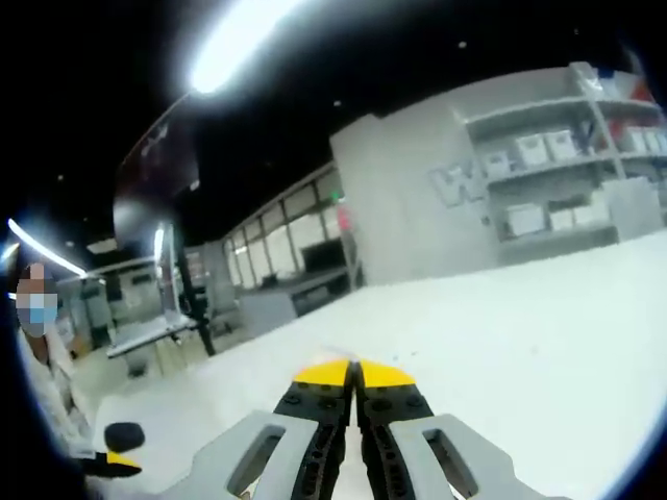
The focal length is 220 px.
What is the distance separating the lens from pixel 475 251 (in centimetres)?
214.3

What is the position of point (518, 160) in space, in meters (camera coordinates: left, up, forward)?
(-1.447, 0.842, 1.328)

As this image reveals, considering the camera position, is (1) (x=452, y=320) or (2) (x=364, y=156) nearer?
(1) (x=452, y=320)

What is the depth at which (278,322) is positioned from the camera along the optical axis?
2182 millimetres

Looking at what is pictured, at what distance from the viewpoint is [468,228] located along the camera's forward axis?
7.096 feet

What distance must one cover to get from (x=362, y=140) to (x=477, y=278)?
2.485m

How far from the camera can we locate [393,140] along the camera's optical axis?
2435mm

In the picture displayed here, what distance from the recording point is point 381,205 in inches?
101.36

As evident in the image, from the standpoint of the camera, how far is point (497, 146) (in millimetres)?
1729

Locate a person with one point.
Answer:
(42, 344)

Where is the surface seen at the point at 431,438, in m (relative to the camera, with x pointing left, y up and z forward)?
(-0.026, -0.057, 0.049)

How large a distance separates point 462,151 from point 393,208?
1.086m

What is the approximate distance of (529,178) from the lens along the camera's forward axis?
1614 mm

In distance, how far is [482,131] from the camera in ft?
5.249

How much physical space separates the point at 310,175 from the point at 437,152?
2.426 metres

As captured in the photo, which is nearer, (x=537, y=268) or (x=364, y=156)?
(x=537, y=268)

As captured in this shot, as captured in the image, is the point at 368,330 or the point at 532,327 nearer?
the point at 532,327

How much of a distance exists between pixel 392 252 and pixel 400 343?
7.331 feet
